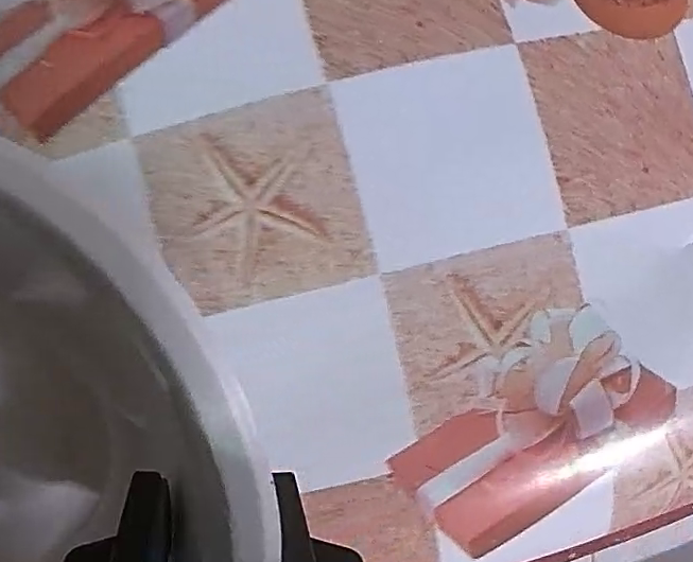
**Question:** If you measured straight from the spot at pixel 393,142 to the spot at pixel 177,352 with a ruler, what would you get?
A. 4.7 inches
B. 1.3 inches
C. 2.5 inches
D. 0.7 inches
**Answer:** A.

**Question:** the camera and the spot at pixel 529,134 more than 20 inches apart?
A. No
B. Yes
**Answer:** A.

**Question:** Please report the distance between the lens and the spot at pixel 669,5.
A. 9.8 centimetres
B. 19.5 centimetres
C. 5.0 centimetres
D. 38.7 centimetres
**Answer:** B.

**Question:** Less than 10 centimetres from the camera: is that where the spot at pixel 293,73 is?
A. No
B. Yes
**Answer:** A.

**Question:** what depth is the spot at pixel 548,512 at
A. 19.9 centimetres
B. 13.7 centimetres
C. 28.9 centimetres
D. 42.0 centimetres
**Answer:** A.

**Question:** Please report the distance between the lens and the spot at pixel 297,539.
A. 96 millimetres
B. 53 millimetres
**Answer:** A.

